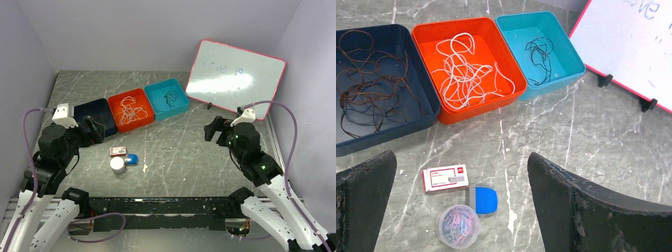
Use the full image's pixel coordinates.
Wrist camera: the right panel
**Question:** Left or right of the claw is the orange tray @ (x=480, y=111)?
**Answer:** Right.

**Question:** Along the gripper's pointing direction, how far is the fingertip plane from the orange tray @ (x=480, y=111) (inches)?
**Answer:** ~8.7 in.

